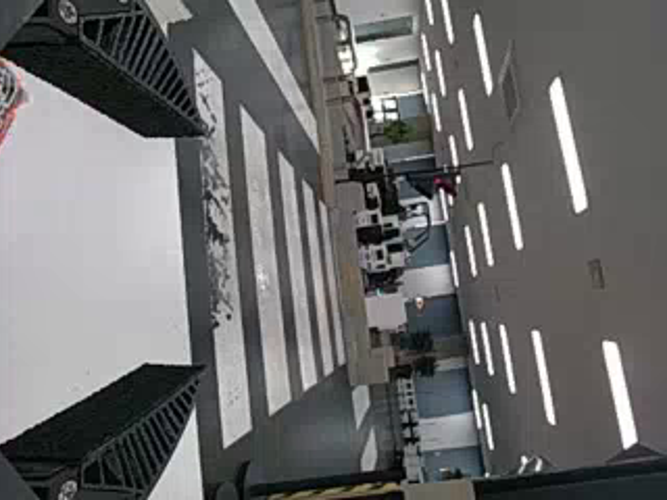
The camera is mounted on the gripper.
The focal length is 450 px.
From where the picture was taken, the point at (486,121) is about 7.17 m away.
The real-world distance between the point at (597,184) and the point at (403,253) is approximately 6.75 m.
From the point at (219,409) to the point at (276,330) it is 1.14 m.
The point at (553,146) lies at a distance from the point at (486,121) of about 2.96 m.
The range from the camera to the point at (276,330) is 3.49 m.
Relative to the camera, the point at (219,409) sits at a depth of 2.39 m.
